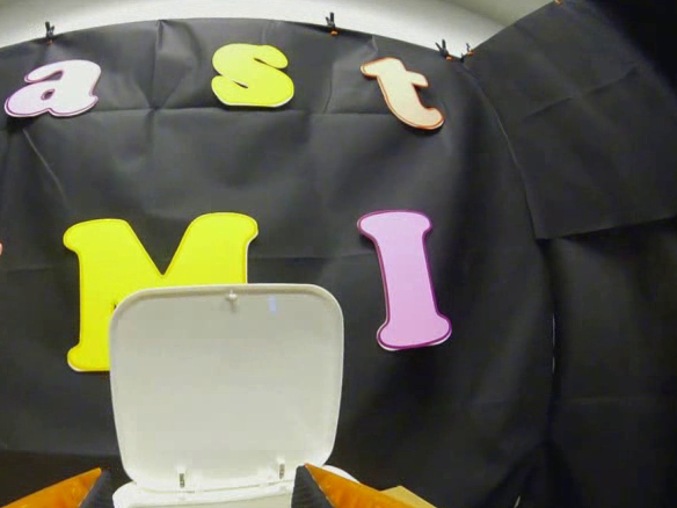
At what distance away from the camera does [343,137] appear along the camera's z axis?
87.1 centimetres

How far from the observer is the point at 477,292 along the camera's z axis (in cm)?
75.9

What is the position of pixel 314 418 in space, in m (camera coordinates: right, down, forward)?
(-0.013, 0.155, 0.286)

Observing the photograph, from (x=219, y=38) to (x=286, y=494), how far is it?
1.12 metres

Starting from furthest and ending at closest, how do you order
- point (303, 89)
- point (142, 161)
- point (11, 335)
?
point (303, 89) → point (142, 161) → point (11, 335)

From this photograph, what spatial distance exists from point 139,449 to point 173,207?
528mm

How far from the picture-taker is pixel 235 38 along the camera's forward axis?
86.3 cm

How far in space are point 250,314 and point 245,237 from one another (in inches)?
16.65

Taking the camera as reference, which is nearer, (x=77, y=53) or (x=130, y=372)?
(x=130, y=372)

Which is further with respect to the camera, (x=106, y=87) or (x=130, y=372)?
(x=106, y=87)

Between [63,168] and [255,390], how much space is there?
2.101 ft

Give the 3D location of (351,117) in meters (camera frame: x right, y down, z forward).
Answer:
(0.060, -0.395, 0.905)

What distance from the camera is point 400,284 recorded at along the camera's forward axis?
2.395 ft

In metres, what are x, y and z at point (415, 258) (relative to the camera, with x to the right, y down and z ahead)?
(0.161, 0.005, 0.759)

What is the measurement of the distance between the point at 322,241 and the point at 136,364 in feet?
1.72

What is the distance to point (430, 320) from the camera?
0.73 m

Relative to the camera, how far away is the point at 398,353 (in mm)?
707

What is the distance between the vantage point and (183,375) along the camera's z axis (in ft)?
0.81

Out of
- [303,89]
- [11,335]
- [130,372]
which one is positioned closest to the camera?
[130,372]

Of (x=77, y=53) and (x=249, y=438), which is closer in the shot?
(x=249, y=438)

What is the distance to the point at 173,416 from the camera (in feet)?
0.78

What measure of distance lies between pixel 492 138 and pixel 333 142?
41.9cm

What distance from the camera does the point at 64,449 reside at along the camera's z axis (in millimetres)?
399
